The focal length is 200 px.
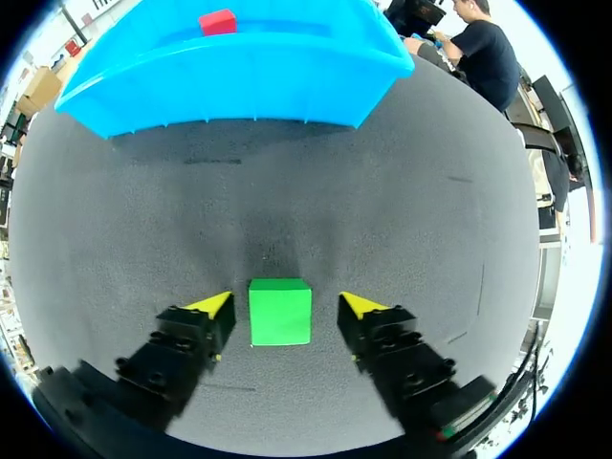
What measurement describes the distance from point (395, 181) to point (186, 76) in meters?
0.14

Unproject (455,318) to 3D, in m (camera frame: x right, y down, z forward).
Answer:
(0.147, 0.087, 0.125)

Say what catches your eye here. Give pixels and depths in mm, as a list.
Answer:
- green cube (279, 310): 85 mm

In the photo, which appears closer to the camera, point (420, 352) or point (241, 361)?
point (420, 352)

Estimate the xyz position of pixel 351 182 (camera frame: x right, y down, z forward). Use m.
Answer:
(0.036, -0.026, 0.124)

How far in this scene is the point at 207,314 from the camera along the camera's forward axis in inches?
2.78

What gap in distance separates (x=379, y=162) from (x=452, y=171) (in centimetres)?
8.4

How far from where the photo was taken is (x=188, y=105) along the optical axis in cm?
9.8

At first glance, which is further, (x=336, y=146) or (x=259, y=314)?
(x=336, y=146)

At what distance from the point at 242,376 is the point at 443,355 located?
178 mm

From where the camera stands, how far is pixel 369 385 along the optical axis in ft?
0.37

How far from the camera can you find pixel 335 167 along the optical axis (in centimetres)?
12.4

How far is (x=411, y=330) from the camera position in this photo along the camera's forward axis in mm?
66

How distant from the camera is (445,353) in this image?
12.1 centimetres

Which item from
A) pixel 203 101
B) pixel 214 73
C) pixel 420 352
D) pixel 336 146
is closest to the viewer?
pixel 420 352

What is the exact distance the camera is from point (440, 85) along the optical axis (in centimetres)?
15.1

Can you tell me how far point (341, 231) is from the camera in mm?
120

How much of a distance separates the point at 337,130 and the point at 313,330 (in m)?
0.13
